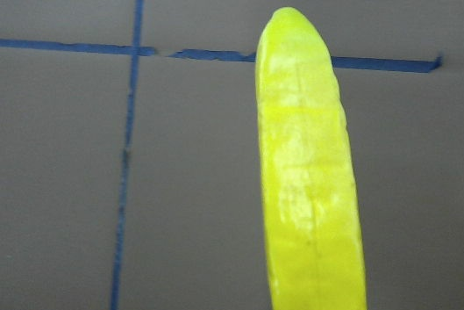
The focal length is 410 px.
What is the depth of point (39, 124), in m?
0.503
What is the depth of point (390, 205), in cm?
35.8
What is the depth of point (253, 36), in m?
0.405
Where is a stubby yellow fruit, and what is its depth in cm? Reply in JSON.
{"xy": [312, 227], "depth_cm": 12.0}
